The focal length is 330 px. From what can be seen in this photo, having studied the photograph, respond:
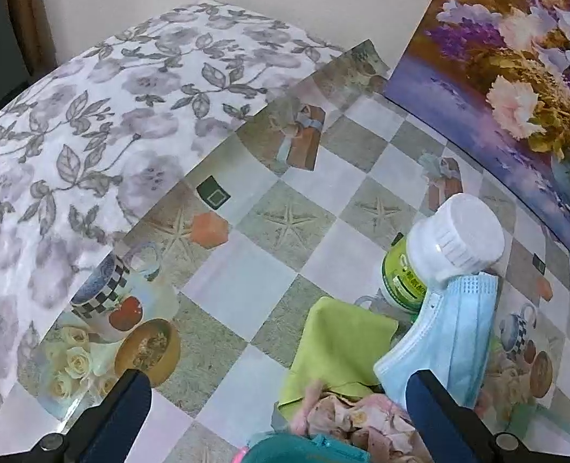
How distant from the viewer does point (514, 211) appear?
0.35m

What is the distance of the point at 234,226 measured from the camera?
10.27 inches

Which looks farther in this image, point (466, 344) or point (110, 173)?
point (110, 173)

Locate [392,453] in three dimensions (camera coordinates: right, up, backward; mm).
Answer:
(64, -124, -151)

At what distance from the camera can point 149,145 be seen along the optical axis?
295 millimetres

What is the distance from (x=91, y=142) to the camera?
28.8 centimetres

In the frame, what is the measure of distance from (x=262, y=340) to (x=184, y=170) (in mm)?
165

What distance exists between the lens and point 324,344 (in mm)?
214

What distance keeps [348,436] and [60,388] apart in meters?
0.20

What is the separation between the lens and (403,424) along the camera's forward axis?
0.16 meters

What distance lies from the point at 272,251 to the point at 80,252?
0.16 m

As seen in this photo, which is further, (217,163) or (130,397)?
(217,163)

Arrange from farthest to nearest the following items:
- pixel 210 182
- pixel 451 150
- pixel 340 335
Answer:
pixel 451 150, pixel 210 182, pixel 340 335

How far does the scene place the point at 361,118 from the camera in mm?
368

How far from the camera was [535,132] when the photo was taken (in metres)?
0.31

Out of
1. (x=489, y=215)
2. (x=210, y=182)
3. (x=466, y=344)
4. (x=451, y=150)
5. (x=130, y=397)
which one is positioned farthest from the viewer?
(x=451, y=150)

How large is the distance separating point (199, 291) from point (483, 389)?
10.22 inches

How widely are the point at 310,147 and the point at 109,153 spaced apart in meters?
0.20

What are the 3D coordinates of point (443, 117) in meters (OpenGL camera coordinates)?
(0.203, 0.153, -0.377)

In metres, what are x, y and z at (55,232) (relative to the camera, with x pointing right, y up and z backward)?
(-0.194, 0.006, -0.234)

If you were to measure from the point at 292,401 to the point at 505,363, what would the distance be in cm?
21.5

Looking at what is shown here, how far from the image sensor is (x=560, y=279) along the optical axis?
0.32 meters

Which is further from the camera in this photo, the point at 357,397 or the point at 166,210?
the point at 166,210
